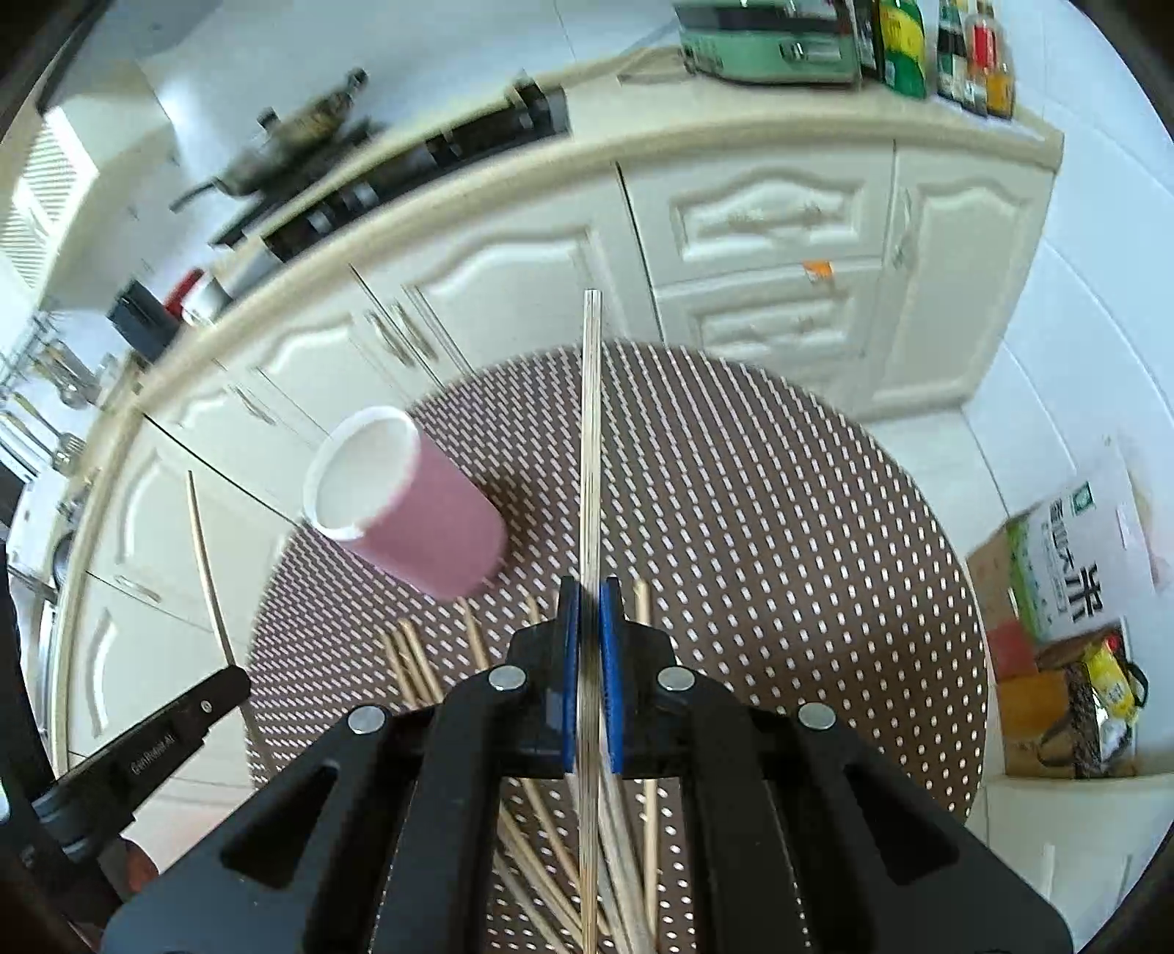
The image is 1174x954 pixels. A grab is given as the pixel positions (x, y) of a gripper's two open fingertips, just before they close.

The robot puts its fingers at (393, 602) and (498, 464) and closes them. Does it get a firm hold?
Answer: No

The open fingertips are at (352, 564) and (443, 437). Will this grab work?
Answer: Yes

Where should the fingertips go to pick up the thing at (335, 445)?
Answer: [[342, 554], [432, 432]]

